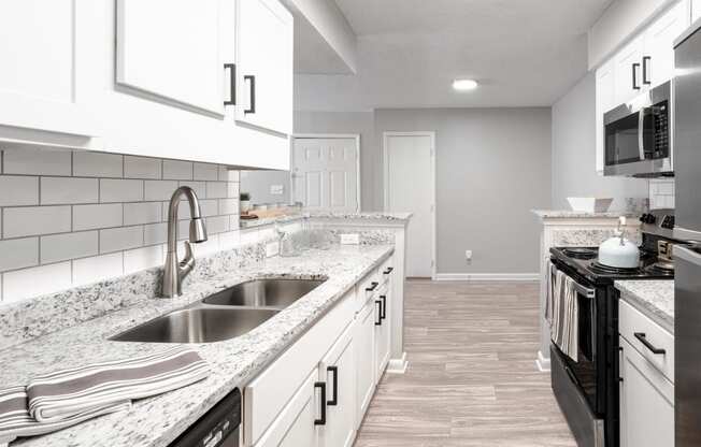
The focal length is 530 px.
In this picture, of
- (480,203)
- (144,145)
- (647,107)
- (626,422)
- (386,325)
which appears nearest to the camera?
(144,145)

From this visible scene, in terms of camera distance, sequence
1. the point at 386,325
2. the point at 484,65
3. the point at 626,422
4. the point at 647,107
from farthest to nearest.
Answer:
the point at 484,65, the point at 386,325, the point at 647,107, the point at 626,422

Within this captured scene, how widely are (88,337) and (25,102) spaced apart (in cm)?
63

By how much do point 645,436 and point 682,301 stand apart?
0.72m

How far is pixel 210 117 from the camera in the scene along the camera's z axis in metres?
1.50

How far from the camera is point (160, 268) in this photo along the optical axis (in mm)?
1775

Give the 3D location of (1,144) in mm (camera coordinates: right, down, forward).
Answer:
(-607, -137, 918)

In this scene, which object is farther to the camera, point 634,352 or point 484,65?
point 484,65

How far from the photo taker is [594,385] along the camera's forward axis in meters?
2.16

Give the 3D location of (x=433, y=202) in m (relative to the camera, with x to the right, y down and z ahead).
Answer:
(1.14, -0.29, 7.25)

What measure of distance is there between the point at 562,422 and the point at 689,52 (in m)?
2.09

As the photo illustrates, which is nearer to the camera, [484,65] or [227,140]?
[227,140]

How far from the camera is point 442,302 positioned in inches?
227

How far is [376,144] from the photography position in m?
7.27

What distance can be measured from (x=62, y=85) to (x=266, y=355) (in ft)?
2.15

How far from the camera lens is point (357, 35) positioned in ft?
12.9

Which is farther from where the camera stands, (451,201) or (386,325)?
(451,201)

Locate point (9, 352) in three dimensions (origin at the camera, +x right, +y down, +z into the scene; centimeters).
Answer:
(-73, 28, 113)

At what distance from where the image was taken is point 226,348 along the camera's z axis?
1.16 metres

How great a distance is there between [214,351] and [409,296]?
5150 millimetres

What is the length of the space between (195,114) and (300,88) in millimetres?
4783

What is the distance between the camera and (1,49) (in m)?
0.80

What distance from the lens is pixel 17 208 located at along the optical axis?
122 cm
